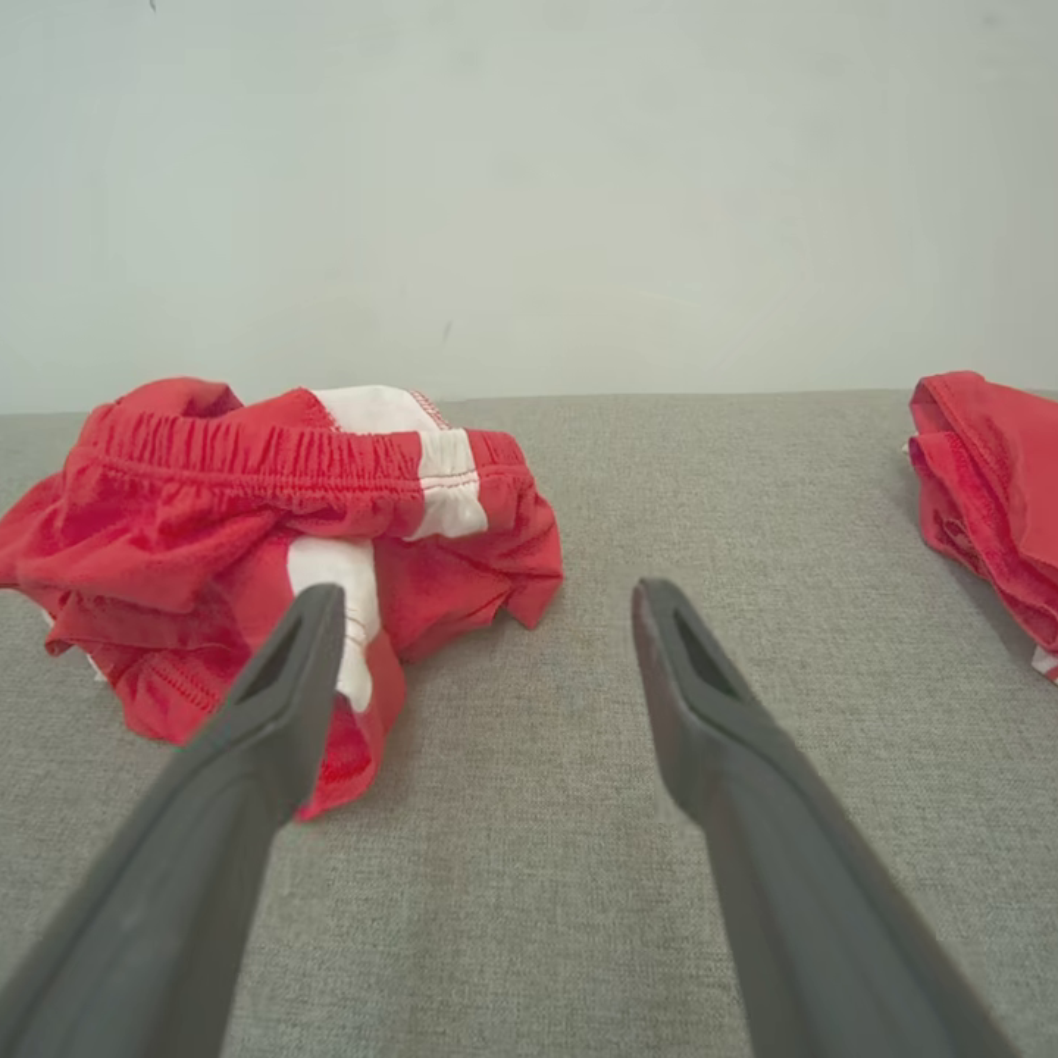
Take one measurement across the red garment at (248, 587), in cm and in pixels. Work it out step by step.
Real size ≈ 14.0 cm
Edges: (127, 718), (424, 399)
Apparent size = √((424 - 127)² + (718 - 399)²) = 436 px
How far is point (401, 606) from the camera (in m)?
0.21
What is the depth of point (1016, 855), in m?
0.18
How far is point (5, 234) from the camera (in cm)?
59.8
